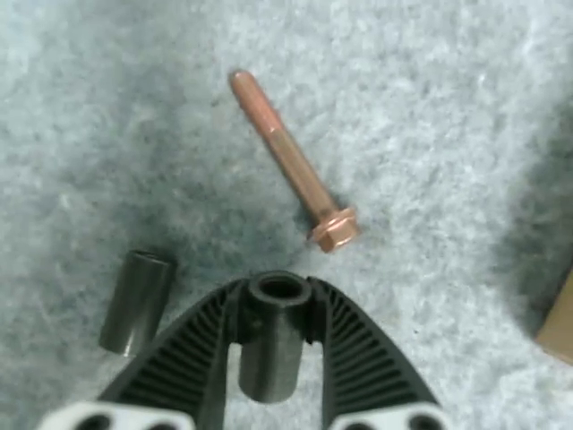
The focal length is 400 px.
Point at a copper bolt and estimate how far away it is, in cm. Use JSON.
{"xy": [335, 230], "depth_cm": 13.3}
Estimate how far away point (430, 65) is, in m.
0.148
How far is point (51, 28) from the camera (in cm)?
16.2
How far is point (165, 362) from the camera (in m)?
0.087
